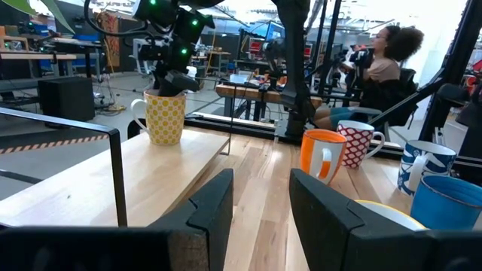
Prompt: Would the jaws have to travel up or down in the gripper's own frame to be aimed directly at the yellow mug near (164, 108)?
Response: down

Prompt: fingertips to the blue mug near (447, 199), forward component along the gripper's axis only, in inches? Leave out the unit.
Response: 6.4

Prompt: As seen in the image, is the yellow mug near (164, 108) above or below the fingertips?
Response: Above

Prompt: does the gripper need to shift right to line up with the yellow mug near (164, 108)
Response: Nope

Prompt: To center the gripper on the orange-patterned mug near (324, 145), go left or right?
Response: right

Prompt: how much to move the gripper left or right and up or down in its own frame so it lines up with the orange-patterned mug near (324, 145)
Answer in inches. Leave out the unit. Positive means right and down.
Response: 5.7, 4.6

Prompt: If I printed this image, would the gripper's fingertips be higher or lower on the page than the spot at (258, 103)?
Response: Lower

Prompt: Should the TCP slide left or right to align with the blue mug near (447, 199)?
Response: right

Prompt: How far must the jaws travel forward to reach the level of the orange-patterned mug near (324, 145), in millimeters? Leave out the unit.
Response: 337

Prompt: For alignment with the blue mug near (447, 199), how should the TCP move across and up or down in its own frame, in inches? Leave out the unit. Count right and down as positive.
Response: 9.7, 4.8

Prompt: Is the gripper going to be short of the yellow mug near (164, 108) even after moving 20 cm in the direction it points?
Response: Yep

